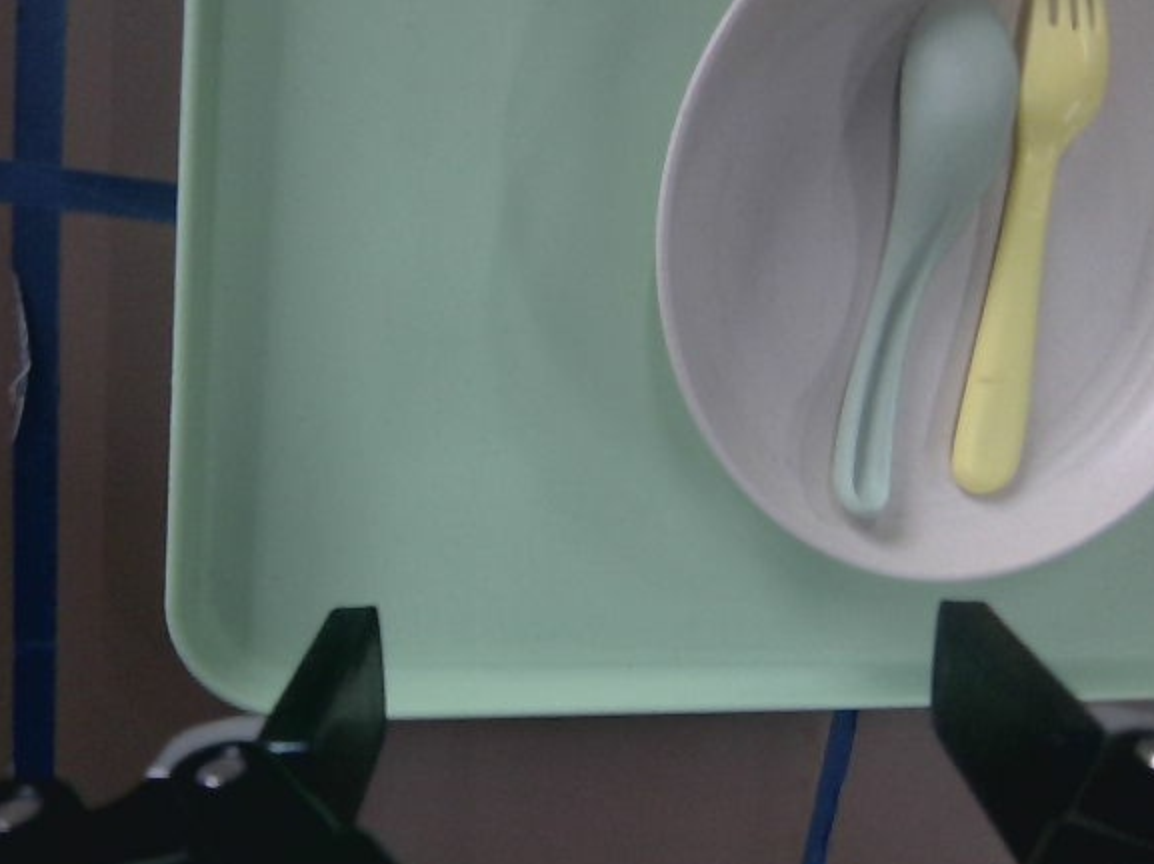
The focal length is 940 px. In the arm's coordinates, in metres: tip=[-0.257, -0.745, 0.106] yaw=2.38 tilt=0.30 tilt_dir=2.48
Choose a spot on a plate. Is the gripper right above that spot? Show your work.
Plate: pixel (783, 145)
Going straight down, the gripper lands at: (525, 488)
Gap right in the picture ≈ 0.071 m
Gap up in the picture ≈ 0.092 m
Picture right, in the arm's axes = (cos(yaw), sin(yaw)) = (cos(2.38), sin(2.38)) = (-0.724, 0.690)
Picture up, in the arm's axes = (-sin(yaw), cos(yaw)) = (-0.690, -0.724)
Move = gap right × picture right + gap up × picture up = 0.071 × (-0.724, 0.690) + 0.092 × (-0.690, -0.724) = (-0.115, -0.018) m
Target = tip + move = (-0.257, -0.745) + (-0.115, -0.018) = (-0.372, -0.763) m
Length of the move = √((-0.115)² + (-0.018)²) = 0.116 m
Lined up (within 0.02 m)? 0.116 ≥ 0.02, so no
